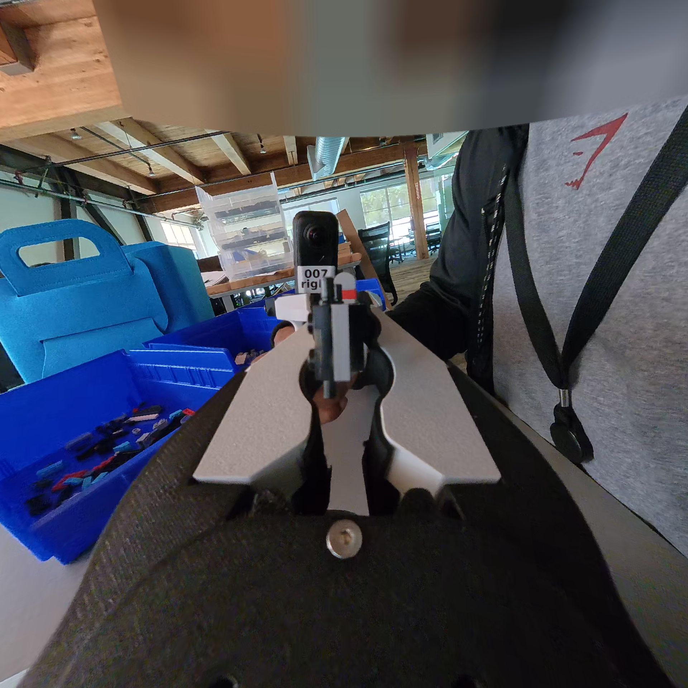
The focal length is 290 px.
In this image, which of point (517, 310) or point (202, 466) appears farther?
point (517, 310)

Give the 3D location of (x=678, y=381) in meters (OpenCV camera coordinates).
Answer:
(0.159, 0.018, 0.137)

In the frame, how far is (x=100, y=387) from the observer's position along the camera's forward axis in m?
0.46

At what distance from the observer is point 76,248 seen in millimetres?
4785

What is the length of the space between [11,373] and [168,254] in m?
2.40

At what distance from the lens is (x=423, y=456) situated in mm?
68

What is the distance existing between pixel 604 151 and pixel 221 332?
2.098 ft

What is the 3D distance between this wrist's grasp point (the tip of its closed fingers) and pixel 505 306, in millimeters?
193

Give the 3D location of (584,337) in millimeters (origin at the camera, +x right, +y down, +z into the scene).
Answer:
(156, -5, 187)

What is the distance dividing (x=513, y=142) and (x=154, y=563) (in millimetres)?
311

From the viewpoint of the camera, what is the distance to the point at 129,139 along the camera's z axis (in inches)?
172.88

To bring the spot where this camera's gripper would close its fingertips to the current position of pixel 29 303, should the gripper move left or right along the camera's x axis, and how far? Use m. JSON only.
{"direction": "left", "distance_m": 0.544}

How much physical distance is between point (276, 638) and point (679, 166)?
0.21 m

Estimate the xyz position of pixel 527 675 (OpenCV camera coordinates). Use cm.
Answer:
(2.4, 4.3, 3.7)

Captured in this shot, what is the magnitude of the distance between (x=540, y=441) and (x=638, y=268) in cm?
16.0

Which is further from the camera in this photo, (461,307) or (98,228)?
(98,228)

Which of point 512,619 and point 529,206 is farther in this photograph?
point 529,206

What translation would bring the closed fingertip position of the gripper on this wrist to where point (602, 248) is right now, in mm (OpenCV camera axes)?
(146, -38, 11)

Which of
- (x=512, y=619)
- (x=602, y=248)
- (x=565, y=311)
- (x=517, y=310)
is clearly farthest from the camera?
(x=517, y=310)

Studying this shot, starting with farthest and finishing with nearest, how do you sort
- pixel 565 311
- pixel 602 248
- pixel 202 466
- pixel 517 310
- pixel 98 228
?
pixel 98 228 > pixel 517 310 > pixel 565 311 > pixel 602 248 > pixel 202 466

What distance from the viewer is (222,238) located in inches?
63.02

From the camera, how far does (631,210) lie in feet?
0.47

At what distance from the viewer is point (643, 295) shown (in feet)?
0.48

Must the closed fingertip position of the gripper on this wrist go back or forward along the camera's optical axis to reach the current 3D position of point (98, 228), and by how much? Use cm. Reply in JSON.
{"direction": "forward", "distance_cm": 33.4}

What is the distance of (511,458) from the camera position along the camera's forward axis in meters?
0.07

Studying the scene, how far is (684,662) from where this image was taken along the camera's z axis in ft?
0.40

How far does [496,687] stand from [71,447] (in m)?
0.56
